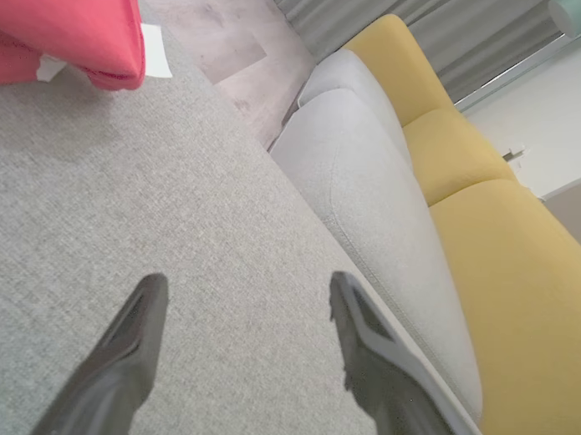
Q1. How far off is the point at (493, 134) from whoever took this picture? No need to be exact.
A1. 103 in or so.

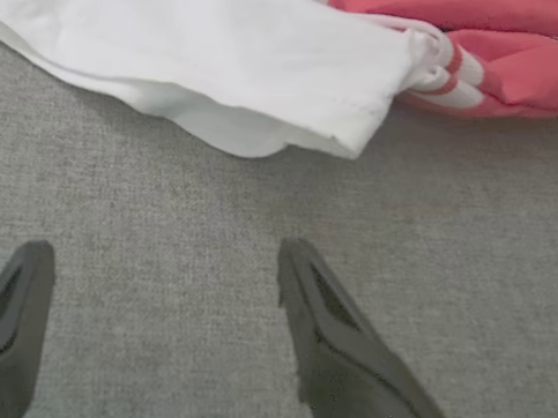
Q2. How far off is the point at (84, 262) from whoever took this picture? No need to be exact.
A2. 5 in or so.

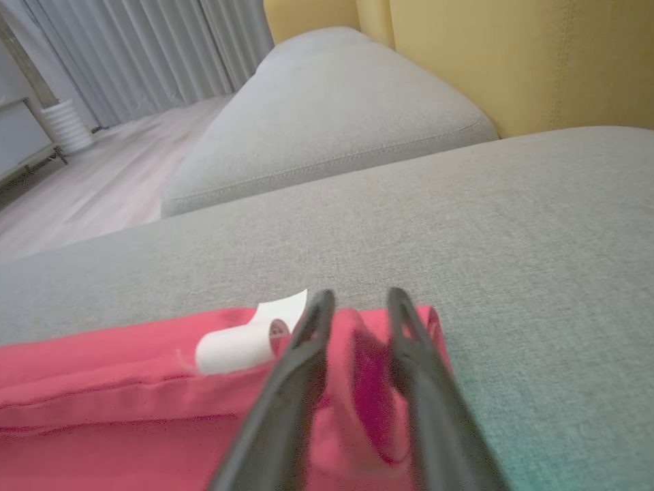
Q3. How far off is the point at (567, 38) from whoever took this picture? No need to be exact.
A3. 15 in or so.

